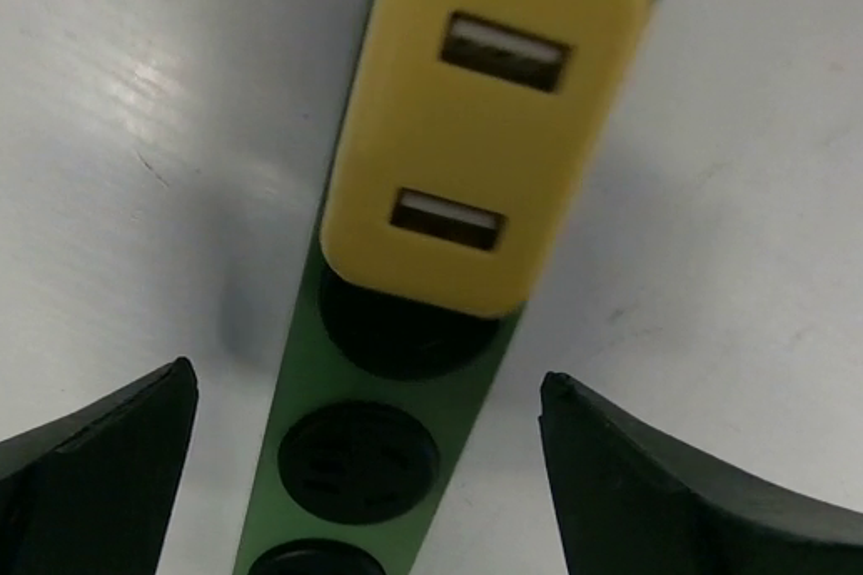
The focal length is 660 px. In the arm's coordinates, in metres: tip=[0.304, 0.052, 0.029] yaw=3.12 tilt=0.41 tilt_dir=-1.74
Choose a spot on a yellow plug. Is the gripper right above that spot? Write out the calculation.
Yellow plug: at (493, 171)
Where the gripper would land: (367, 382)
Gap right in the picture: about 0.016 m
Gap up in the picture: about 0.062 m
Picture right, in the arm's axes = (cos(yaw), sin(yaw)) = (cos(3.12), sin(3.12)) = (-1.000, 0.022)
Picture up, in the arm's axes = (-sin(yaw), cos(yaw)) = (-0.022, -1.000)
Move = gap right * picture right + gap up * picture up = 0.016 * (-1.000, 0.022) + 0.062 * (-0.022, -1.000) = (-0.017, -0.062) m
Goal = tip + move = (0.304, 0.052) + (-0.017, -0.062) = (0.287, -0.010) m
Distance to move = sqrt((-0.017)^2 + (-0.062)^2) = 0.064 m
Lined up (within 0.02 m)? 0.064 >= 0.02, so no
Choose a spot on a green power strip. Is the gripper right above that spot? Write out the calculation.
Green power strip: at (322, 559)
Where the gripper would land: (367, 382)
Gap right in the picture: about -0.012 m
Gap up in the picture: about -0.047 m
Picture right, in the arm's axes = (cos(yaw), sin(yaw)) = (cos(3.12), sin(3.12)) = (-1.000, 0.022)
Picture up, in the arm's axes = (-sin(yaw), cos(yaw)) = (-0.022, -1.000)
Move = gap right * picture right + gap up * picture up = -0.012 * (-1.000, 0.022) + (-0.047) * (-0.022, -1.000) = (0.013, 0.047) m
Goal = tip + move = (0.304, 0.052) + (0.013, 0.047) = (0.317, 0.099) m
Distance to move = sqrt(0.013^2 + 0.047^2) = 0.049 m
Lined up (within 0.02 m)? 0.049 >= 0.02, so no
